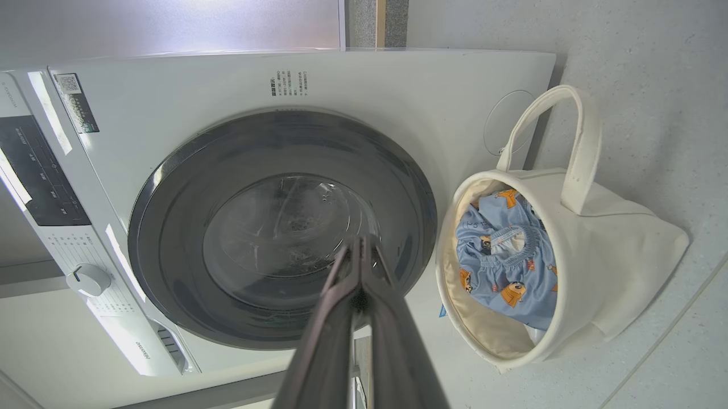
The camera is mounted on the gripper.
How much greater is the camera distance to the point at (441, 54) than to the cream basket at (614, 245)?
0.099 meters
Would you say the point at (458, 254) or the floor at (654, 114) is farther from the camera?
the point at (458, 254)
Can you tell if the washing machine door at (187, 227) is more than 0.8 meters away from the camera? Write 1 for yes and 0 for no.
0
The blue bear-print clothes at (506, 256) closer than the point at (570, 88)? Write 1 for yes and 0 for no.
0
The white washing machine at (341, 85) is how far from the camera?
0.389 meters
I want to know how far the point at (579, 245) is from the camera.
0.293 meters
